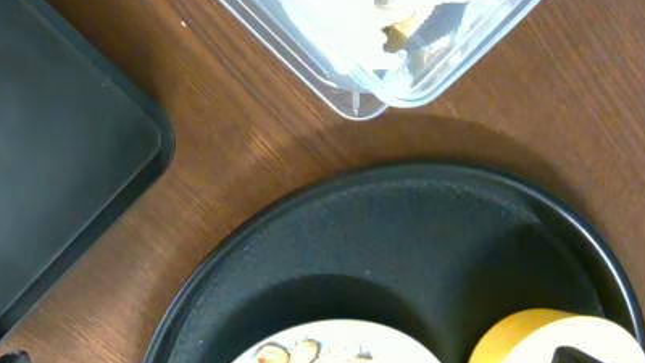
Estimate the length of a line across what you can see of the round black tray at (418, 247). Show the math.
Physical size ≈ 30.6 cm
Edge pixels: (144, 362), (596, 234)
Apparent size = √((596 − 144)² + (362 − 234)²) = 470 px
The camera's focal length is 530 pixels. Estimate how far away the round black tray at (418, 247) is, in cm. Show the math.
Depth = focal length × physical size ÷ apparent size = 530 × 30.6 ÷ 470 = 34.5 cm
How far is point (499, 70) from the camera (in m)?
0.344
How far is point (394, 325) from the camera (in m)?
0.353
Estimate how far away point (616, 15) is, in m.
0.354
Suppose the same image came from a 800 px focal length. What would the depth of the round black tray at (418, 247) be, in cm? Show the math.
Depth = focal length × physical size ÷ apparent size = 800 × 30.6 ÷ 470 = 52.1 cm
